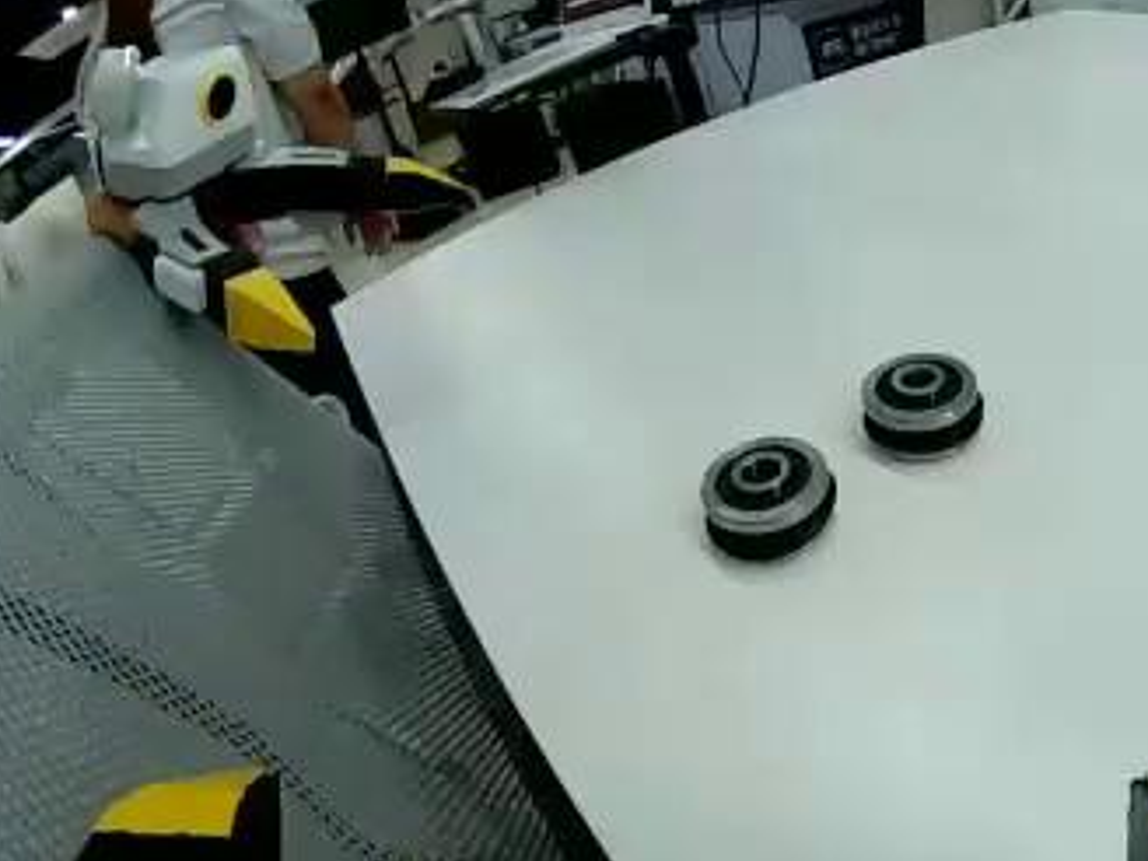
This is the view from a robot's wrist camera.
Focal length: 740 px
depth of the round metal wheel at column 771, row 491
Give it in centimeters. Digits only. 23.4
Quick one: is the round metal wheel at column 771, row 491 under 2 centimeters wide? No
